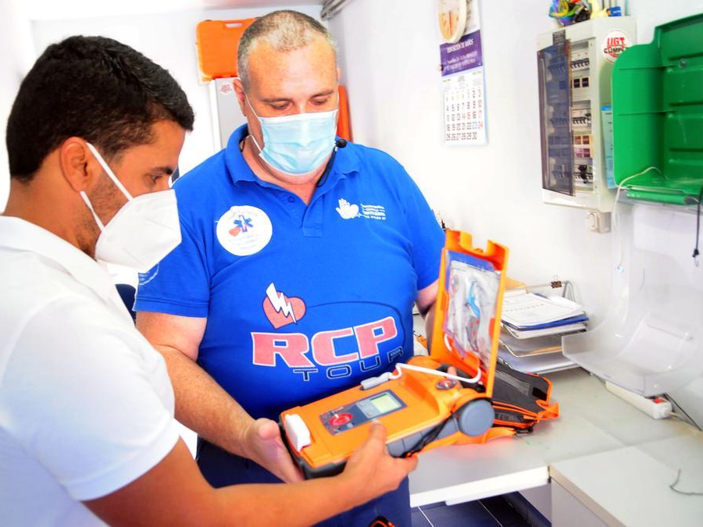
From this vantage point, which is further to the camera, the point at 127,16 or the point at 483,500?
the point at 127,16

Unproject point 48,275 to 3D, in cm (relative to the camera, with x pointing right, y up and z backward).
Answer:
(-38, -2, -81)

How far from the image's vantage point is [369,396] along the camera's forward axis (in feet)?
4.23

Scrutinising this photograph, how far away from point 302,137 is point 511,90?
1193 mm

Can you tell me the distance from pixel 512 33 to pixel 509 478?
155 centimetres

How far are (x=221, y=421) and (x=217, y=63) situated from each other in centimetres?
391

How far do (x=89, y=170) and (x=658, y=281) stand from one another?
135 centimetres

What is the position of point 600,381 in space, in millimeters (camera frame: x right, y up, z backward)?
(747, -354, -1985)

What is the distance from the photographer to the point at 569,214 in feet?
6.89

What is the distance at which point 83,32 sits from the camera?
507 centimetres

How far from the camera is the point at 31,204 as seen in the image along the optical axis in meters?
0.89

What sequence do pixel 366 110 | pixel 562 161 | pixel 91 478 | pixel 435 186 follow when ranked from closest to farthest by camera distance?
1. pixel 91 478
2. pixel 562 161
3. pixel 435 186
4. pixel 366 110

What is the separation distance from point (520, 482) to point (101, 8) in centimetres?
459

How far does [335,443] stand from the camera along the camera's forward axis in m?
1.14

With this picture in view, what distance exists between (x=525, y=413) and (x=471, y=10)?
167 centimetres

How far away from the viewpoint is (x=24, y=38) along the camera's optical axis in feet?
15.8

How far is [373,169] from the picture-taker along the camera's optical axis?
5.15ft

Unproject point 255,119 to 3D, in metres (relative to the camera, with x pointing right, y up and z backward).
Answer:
(-0.22, 0.34, -1.52)

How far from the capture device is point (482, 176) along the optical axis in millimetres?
2706

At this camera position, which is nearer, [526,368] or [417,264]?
[417,264]

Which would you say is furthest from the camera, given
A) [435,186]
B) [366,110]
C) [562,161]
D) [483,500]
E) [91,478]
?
[366,110]

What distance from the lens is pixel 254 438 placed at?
122 centimetres
